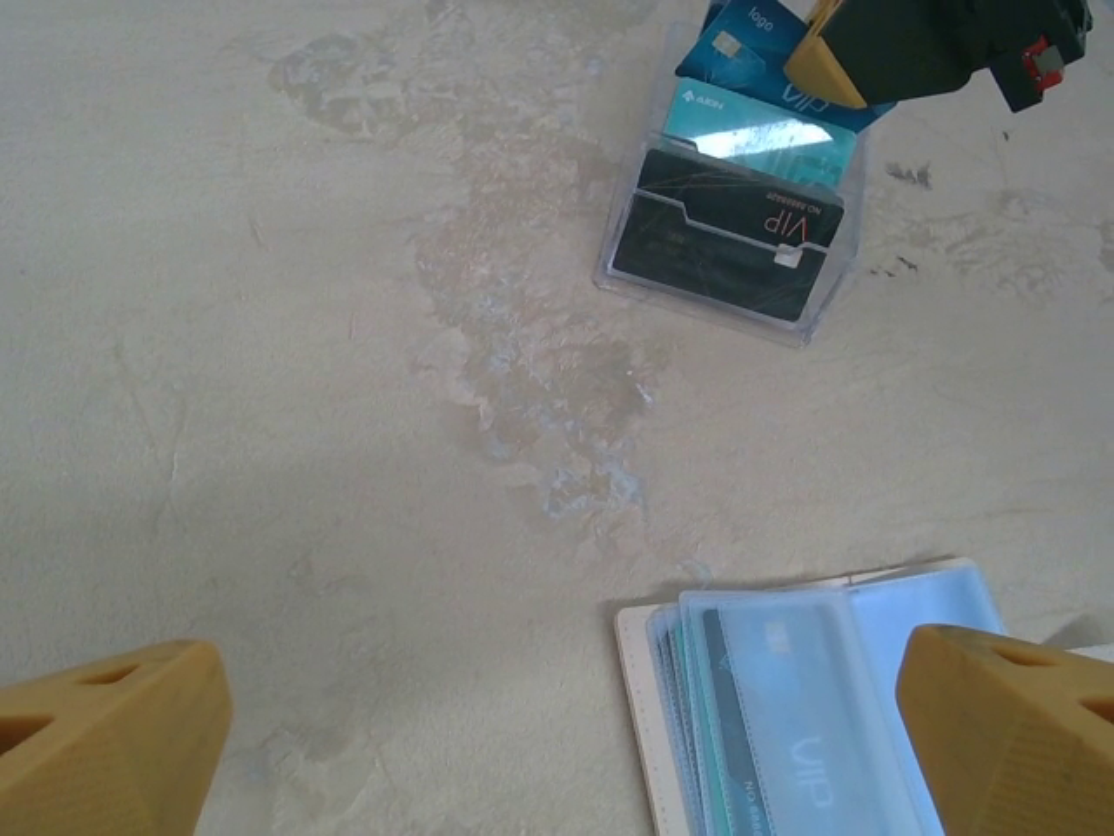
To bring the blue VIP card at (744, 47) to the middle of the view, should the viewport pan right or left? right
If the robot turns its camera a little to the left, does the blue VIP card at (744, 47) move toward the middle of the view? no
